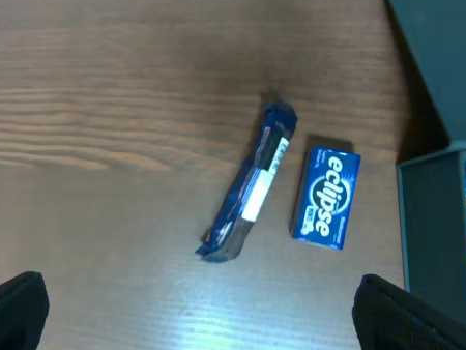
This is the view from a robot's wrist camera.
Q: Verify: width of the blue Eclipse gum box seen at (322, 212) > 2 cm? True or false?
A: True
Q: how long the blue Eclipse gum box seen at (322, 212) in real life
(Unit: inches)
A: It measures roughly 3.0 in.
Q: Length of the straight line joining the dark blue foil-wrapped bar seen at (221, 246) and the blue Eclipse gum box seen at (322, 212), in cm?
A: About 8.4 cm, straight-line.
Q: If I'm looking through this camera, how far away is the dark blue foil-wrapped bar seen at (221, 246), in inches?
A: The dark blue foil-wrapped bar seen at (221, 246) sits about 10.6 in away.
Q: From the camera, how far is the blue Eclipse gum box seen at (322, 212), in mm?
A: Close to 263 mm.
